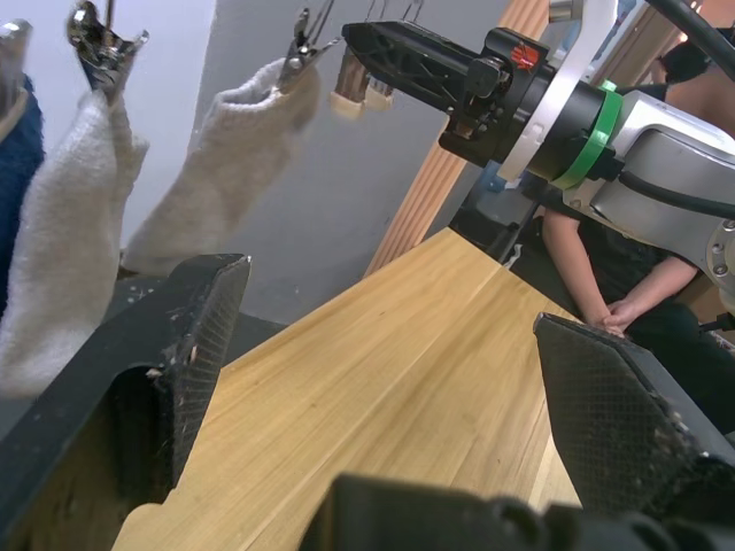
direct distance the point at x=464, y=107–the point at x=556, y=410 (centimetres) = 15
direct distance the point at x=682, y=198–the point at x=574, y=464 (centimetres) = 16
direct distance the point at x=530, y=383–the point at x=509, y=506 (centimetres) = 43
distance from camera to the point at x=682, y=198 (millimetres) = 191
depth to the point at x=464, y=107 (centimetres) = 20
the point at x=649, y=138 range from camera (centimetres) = 19
